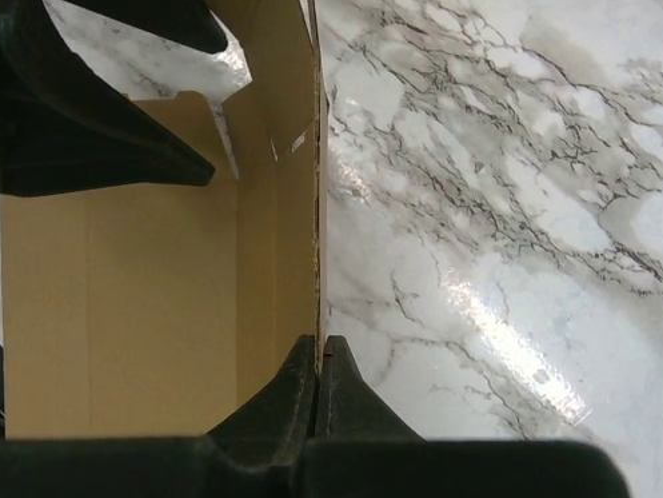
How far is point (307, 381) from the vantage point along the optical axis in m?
0.10

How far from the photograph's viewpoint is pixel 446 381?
11.42 inches

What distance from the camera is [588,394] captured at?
28.5cm

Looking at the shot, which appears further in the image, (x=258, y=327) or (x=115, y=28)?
(x=115, y=28)

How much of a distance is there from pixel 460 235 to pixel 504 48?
108mm

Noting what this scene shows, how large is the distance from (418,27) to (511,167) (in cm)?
9.5

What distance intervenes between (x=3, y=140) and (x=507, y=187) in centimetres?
23.8

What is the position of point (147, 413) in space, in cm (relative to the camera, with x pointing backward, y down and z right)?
(-28.5, 9.0, -10.1)

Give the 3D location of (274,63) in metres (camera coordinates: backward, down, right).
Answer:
(-0.212, -0.073, -0.023)

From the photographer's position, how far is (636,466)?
281 mm

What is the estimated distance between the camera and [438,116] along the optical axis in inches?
11.72

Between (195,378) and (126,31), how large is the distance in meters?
0.20

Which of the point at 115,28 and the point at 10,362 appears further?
the point at 115,28

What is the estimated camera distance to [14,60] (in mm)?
125

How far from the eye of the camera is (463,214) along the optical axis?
0.965ft

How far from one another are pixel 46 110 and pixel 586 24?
27.8cm

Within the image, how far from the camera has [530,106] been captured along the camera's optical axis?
0.968ft

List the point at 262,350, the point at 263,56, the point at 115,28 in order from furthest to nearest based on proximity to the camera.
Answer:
the point at 115,28 → the point at 262,350 → the point at 263,56

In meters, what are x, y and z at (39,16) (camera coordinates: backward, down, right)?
(-0.136, -0.058, -0.074)

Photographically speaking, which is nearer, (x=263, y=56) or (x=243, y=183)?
(x=263, y=56)

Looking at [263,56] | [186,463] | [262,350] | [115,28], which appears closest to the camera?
[186,463]

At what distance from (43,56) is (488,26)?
0.789ft

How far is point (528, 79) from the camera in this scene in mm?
296
